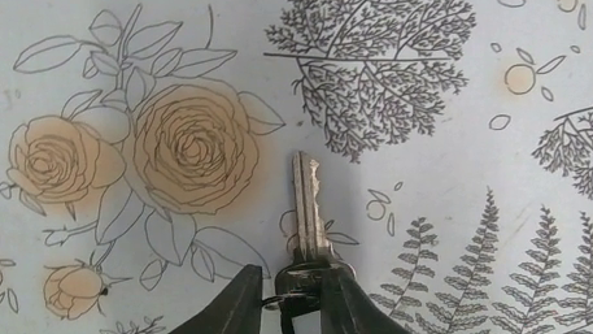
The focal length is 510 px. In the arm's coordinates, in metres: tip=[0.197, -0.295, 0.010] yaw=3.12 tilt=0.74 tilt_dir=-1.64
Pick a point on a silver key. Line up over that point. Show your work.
Silver key: pixel (314, 244)
Spot straight below the gripper: (288, 278)
Error right in the image ≈ 0.008 m
Error up in the image ≈ 0.010 m
Image right, in the arm's axes = (cos(yaw), sin(yaw)) = (cos(3.12), sin(3.12)) = (-1.000, 0.022)
Image up, in the arm's axes = (-sin(yaw), cos(yaw)) = (-0.022, -1.000)
Move = error right × image right + error up × image up = 0.008 × (-1.000, 0.022) + 0.010 × (-0.022, -1.000) = (-0.008, -0.010) m
New position = tip + move = (0.197, -0.295) + (-0.008, -0.010) = (0.189, -0.305) m
Length of the move = √((-0.008)² + (-0.010)²) = 0.013 m
Already lined up (within 0.02 m)? 0.013 < 0.02, so yes
